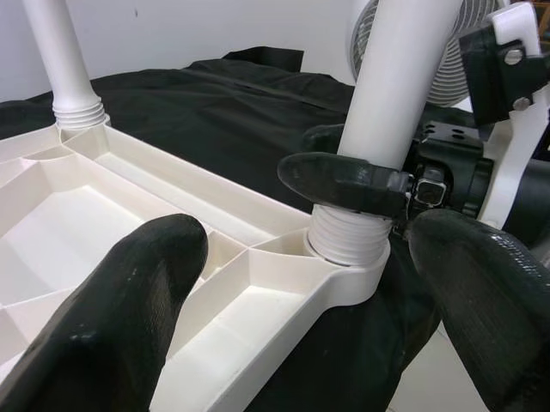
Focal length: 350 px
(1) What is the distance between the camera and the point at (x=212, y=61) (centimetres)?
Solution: Its depth is about 67.9 centimetres.
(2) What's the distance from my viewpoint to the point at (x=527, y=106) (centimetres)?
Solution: 12.4 centimetres or so.
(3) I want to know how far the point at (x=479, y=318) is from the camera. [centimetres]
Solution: About 7.1 centimetres from the camera.
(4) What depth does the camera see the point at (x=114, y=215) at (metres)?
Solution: Estimated at 0.286 metres.
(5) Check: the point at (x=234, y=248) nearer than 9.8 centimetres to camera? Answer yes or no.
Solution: No
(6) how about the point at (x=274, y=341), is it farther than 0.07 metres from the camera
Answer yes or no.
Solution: Yes
